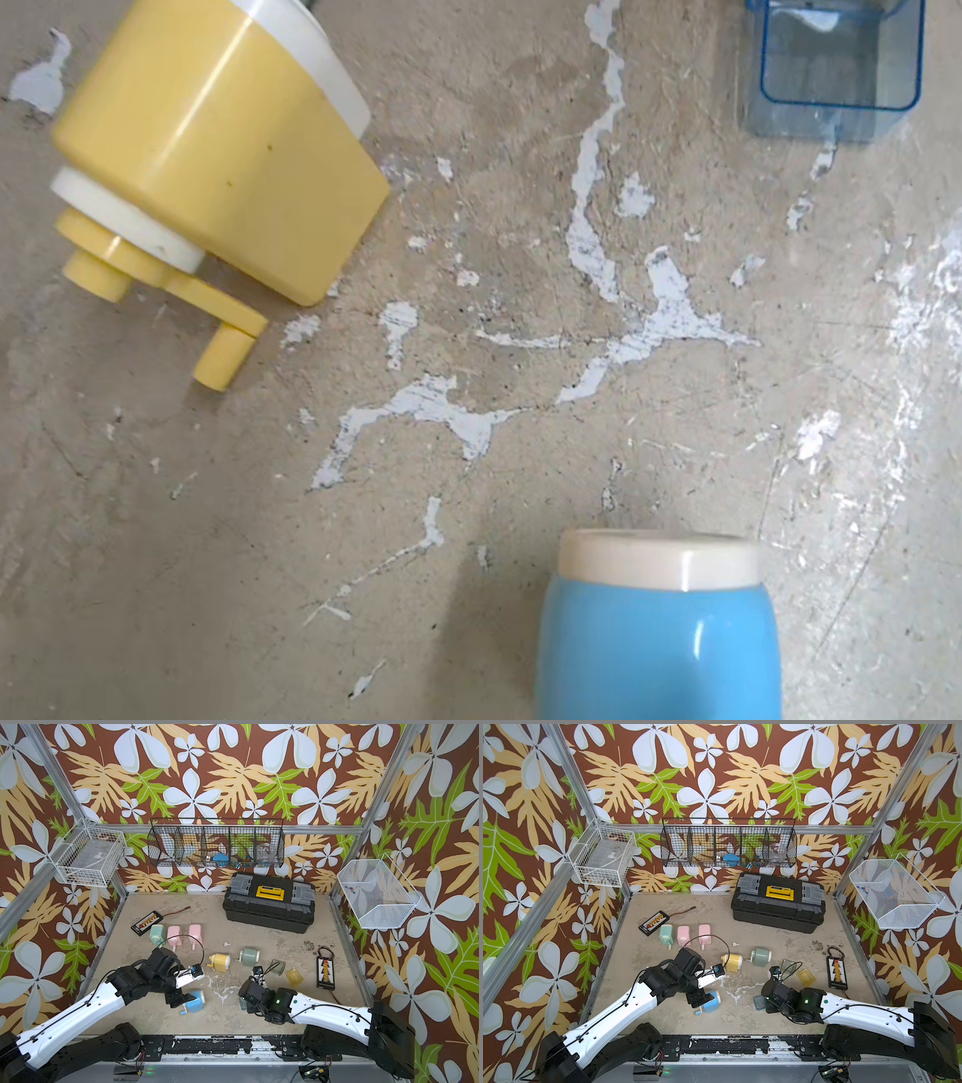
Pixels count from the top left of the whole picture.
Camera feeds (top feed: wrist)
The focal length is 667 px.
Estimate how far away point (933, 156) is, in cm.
23.5
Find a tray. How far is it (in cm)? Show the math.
Pixel: (840, 35)
Edges: (746, 21), (925, 44)
Apparent span = sqrt((925 - 746)^2 + (44 - 21)^2) = 180 px
Real span: about 6.5 cm
Depth = focal length * real span / apparent span = 667 * 6.5 / 180 = 24.1 cm
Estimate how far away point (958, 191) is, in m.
0.233
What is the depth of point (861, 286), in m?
0.231
